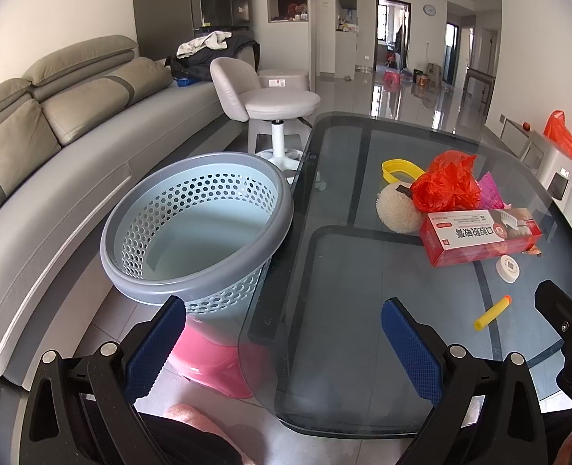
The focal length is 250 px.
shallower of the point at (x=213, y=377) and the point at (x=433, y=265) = the point at (x=433, y=265)
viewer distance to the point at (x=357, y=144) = 479 mm
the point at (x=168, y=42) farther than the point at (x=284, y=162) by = 179 mm
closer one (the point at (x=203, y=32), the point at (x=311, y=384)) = the point at (x=311, y=384)
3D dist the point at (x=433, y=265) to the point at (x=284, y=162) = 837 mm
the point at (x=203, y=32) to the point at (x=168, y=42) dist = 285 mm
